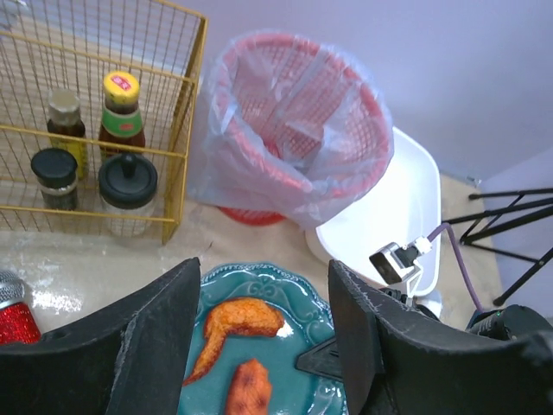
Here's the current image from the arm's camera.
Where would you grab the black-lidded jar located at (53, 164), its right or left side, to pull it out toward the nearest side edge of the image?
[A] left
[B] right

[A]

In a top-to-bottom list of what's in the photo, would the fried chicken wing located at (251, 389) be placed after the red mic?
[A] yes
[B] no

[A]

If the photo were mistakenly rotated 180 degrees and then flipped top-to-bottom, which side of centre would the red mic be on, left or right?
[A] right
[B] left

[A]

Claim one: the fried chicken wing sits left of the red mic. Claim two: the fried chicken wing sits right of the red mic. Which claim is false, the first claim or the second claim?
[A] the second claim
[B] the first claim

[B]

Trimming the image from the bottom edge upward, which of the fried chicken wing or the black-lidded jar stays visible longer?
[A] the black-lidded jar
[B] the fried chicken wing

[A]

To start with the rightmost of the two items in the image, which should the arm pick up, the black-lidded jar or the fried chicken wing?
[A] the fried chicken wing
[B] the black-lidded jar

[A]

